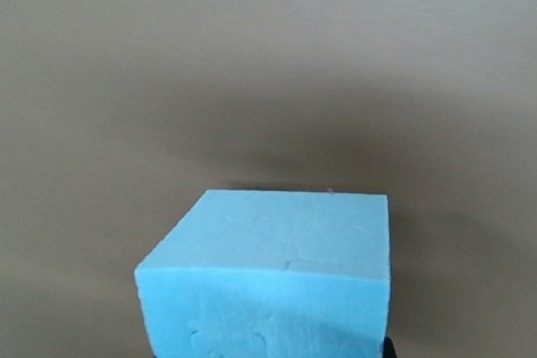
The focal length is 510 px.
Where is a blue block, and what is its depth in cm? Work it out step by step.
Position in the image: (263, 289)
Edge pixels: (146, 329), (383, 337)
Apparent size = sqrt((383 - 146)**2 + (337 - 329)**2) = 237 px
True size ~ 6.0 cm
Distance from the camera = focal length * true size / apparent size = 510 * 6.0 / 237 = 12.9 cm
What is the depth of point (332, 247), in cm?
13.4
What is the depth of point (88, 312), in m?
0.224
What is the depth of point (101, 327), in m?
0.225
